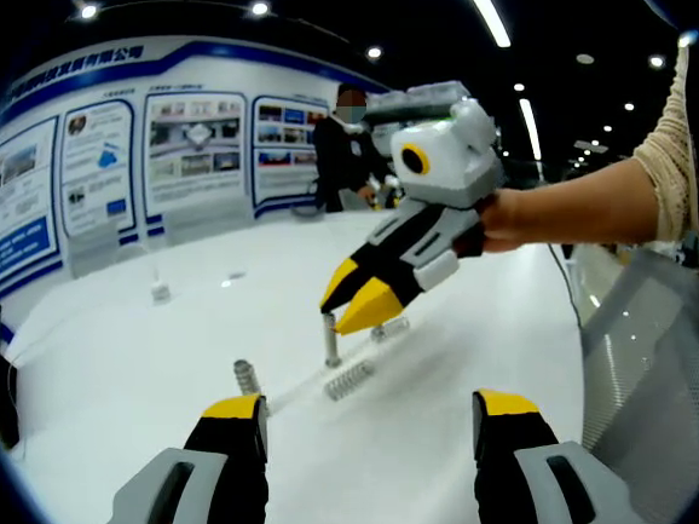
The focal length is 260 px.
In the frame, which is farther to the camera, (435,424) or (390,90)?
(390,90)

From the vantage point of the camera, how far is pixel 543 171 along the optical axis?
143.01 inches

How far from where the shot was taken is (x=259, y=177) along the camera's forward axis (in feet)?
7.22

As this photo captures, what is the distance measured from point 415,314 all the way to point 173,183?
209.1cm

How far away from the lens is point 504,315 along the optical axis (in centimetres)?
31.7

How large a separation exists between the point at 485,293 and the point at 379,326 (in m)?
0.22

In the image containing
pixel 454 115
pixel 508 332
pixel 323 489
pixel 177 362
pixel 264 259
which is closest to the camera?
pixel 323 489

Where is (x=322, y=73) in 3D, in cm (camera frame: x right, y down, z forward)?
(-34.5, -217.3, 236.7)

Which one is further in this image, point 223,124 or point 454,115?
point 223,124

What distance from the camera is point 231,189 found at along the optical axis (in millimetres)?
2026

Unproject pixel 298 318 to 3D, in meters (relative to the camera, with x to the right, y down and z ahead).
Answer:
(-0.070, 0.076, 0.336)

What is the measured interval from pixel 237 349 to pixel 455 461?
25.1 centimetres

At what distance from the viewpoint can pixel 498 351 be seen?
244mm

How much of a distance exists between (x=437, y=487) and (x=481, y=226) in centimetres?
18.8

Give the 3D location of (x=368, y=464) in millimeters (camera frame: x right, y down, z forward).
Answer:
(11, 139, 137)

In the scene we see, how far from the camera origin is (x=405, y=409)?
0.18 m

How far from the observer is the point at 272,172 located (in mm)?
2287

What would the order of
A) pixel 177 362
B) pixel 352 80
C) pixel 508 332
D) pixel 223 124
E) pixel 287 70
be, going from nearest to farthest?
pixel 177 362
pixel 508 332
pixel 223 124
pixel 287 70
pixel 352 80

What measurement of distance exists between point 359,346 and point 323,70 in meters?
3.14

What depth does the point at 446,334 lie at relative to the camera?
0.29 metres

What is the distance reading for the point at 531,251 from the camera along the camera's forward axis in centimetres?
65.7

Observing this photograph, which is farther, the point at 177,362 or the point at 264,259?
the point at 264,259

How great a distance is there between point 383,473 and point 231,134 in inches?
94.54
